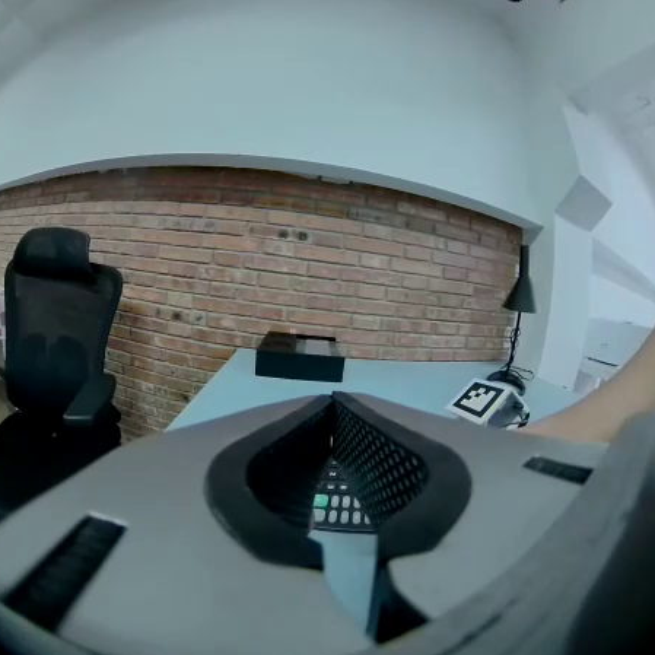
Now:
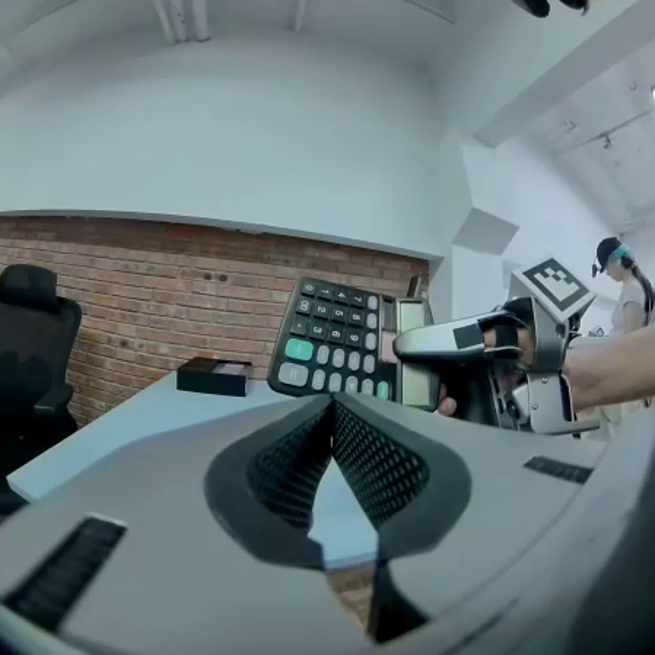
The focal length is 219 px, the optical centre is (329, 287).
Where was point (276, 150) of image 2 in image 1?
[367, 85]
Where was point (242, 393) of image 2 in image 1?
[338, 377]
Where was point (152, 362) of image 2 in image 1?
[213, 338]
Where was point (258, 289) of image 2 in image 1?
[346, 250]
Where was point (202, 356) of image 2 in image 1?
[276, 330]
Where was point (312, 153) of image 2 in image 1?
[409, 93]
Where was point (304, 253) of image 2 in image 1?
[397, 208]
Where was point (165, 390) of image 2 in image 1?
[241, 374]
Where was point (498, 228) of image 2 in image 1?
[595, 201]
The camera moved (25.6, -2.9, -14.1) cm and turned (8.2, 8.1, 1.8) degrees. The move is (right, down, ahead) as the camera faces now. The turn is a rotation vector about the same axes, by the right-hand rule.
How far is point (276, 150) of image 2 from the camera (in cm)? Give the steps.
In image 1: (367, 85)
Lens distortion: too large to triangulate
Depth by eye ~ 88.3 cm
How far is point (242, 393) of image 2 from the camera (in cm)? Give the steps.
In image 1: (338, 377)
Lens distortion: too large to triangulate
Depth by eye ~ 69.6 cm
